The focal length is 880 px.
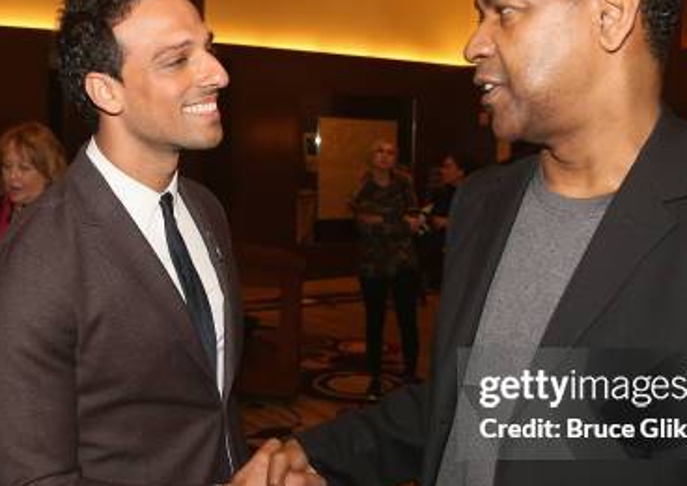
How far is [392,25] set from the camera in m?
12.8

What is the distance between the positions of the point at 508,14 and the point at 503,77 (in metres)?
0.10

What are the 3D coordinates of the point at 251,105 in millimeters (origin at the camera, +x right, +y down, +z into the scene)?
(-1185, -1760, 11322)

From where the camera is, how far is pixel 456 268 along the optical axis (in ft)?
5.45

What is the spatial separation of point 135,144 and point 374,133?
10.7m

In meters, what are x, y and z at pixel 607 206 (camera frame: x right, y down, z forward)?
(0.42, -0.06, 1.40)

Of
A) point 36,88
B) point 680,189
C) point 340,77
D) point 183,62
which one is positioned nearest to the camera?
point 680,189

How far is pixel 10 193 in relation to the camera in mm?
3776

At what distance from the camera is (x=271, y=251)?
6383mm

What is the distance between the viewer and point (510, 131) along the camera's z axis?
152 cm

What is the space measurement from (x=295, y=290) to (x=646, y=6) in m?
5.07

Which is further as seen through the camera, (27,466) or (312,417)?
(312,417)

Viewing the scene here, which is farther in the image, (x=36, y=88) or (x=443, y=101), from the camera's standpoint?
(x=443, y=101)

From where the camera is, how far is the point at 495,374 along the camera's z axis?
145 centimetres

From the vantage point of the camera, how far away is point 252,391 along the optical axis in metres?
6.39

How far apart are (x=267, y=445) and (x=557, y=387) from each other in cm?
71

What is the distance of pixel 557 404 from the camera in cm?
130

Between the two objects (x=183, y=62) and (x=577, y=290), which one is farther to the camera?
(x=183, y=62)

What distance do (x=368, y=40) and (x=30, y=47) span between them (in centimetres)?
483

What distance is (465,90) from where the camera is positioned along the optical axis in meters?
13.2

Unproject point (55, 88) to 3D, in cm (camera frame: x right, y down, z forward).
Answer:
(-305, -163, 936)

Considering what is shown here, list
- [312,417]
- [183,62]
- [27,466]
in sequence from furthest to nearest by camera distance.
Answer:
[312,417] > [183,62] > [27,466]

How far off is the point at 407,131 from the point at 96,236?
11.3 m
